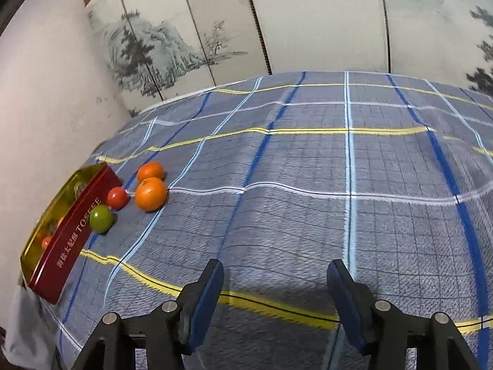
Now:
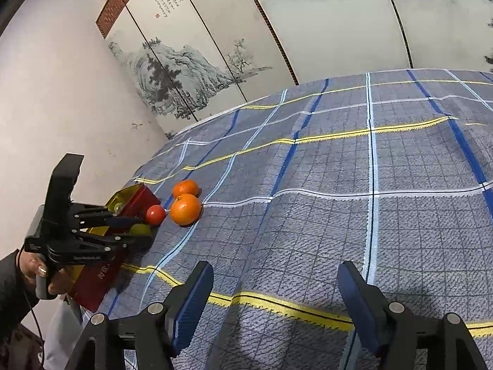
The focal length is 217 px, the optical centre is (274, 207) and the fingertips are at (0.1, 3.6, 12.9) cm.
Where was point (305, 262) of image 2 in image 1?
[286, 260]
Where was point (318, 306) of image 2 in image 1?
[301, 304]
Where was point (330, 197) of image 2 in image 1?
[306, 194]
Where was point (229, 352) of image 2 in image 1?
[212, 355]
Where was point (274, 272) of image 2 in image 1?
[253, 270]
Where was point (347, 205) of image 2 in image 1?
[324, 203]
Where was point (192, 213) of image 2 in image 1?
[158, 198]
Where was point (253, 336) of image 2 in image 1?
[235, 337]
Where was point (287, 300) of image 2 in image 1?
[269, 299]
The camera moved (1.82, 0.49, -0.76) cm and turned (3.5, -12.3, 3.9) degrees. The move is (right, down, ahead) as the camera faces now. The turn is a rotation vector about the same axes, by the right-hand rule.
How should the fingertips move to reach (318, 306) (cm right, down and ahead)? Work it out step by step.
Same point in image 1: (301, 304)
Lens distortion: large, but it has little effect on this depth
Corrected for the turn = (301, 304) rotated by (-3.5, 12.3, -3.9) degrees = (360, 323)
Disparity in x = 360 - 318 = 42 px
Pixels from centre = 360 - 274 = 86 px
Depth = (focal length * move right - pixels from centre * move ahead) / disparity = (217 * 1.82 - 86 * (-0.76)) / 42 = (394.94 - (-65.36)) / 42 = 460.3 / 42 = 11.0 cm
Right of the camera ~ 2.5 cm
Down from the camera ~ 5.5 cm
Offset = (right, down, depth) - fingertips = (2.5, 5.5, 11.0) - (0.1, 3.6, 12.9) = (2.4, 1.9, -1.9) cm
Is that point where the fingertips would close? maybe
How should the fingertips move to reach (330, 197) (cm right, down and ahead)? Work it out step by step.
Same point in image 1: (306, 194)
Lens distortion: small
Corrected for the turn = (306, 194) rotated by (-3.5, 12.3, -3.9) degrees = (355, 203)
Disparity in x = 355 - 330 = 25 px
Pixels from centre = 355 - 274 = 81 px
Depth = (focal length * move right - pixels from centre * move ahead) / disparity = (217 * 1.82 - 81 * (-0.76)) / 25 = (394.94 - (-61.56)) / 25 = 456.5 / 25 = 18.3 cm
Right of the camera = (x - centre x) * depth / focal length = (330 - 274) * 18.3 / 217 = 4.7 cm
Down from the camera = (y - centre y) * depth / focal length = (197 - 207) * 18.3 / 217 = -0.8 cm
Offset = (right, down, depth) - fingertips = (4.7, -0.8, 18.3) - (0.1, 3.6, 12.9) = (4.6, -4.4, 5.4) cm
Is that point where the fingertips would close? no
